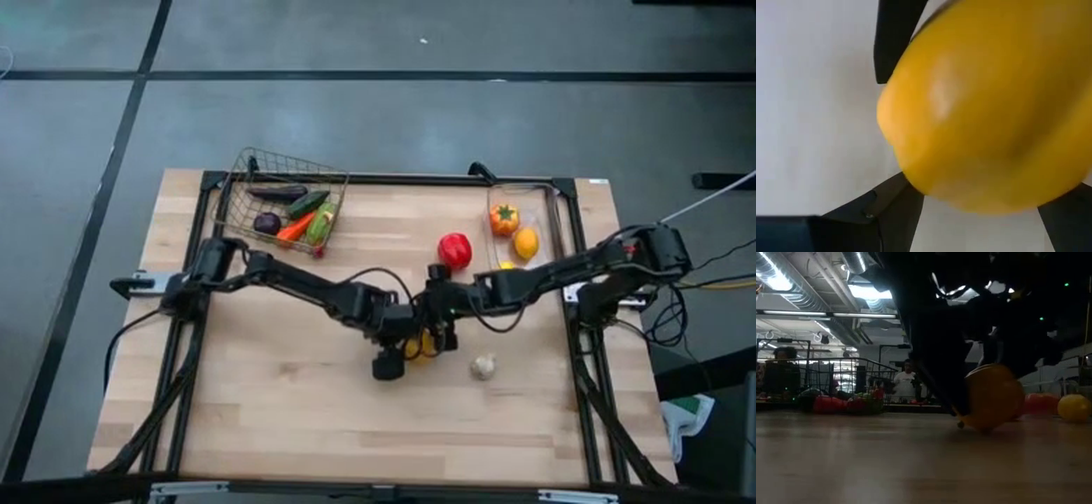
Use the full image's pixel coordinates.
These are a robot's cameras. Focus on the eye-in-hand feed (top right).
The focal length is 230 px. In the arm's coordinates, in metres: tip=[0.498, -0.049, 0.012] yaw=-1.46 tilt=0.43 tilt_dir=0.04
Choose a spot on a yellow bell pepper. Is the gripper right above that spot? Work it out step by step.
Yellow bell pepper: pixel (1003, 105)
Going straight down, the gripper lands at: (977, 167)
Offset right in the image ≈ 0.001 m
Offset up in the image ≈ 0.021 m
Image right, in the arm's axes = (cos(yaw), sin(yaw)) = (cos(-1.46), sin(-1.46)) = (0.111, -0.994)
Image up, in the arm's axes = (-sin(yaw), cos(yaw)) = (0.994, 0.111)
Move = offset right × image right + offset up × image up = 0.001 × (0.111, -0.994) + 0.021 × (0.994, 0.111) = (0.021, 0.001) m
Goal = tip + move = (0.498, -0.049) + (0.021, 0.001) = (0.519, -0.048) m
Distance to move = √(0.021² + 0.001²) = 0.021 m
Lined up (within 0.02 m)? 0.021 ≥ 0.02, so no
